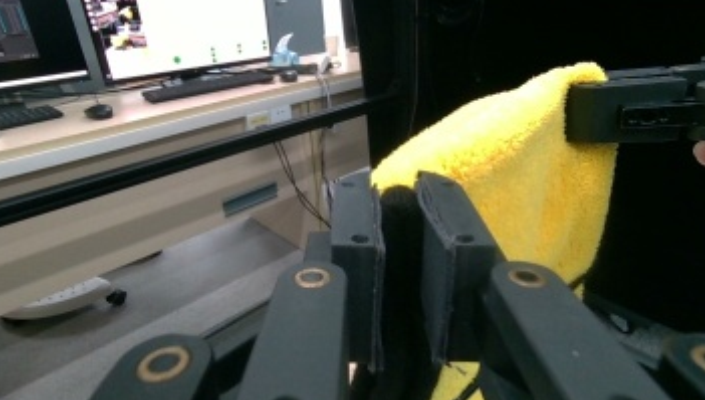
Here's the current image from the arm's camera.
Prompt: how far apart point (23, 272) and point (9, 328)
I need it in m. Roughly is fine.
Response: roughly 0.6 metres

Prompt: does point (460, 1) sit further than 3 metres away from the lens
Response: no

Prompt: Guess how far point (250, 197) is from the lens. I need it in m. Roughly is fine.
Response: roughly 1.5 metres

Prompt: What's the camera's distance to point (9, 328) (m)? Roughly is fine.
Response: roughly 1.6 metres

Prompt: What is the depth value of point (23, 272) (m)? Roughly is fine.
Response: roughly 1.1 metres

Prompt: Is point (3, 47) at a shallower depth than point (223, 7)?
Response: yes

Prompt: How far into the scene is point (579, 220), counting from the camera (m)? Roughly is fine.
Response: roughly 0.2 metres

